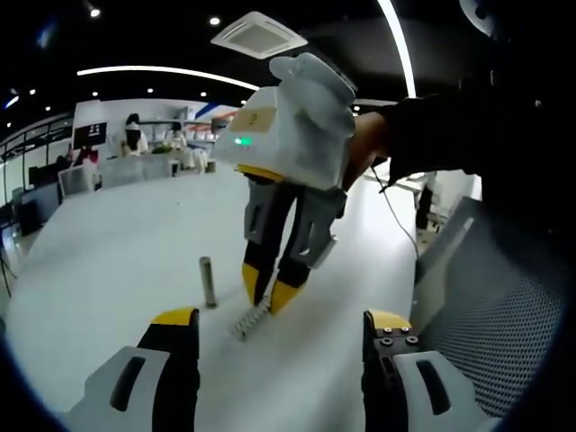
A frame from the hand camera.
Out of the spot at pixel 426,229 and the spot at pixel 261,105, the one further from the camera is the spot at pixel 426,229.
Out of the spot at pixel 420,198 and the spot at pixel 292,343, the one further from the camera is the spot at pixel 420,198.
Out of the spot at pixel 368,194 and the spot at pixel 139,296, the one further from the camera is the spot at pixel 368,194.
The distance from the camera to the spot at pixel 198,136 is 151.1 inches.
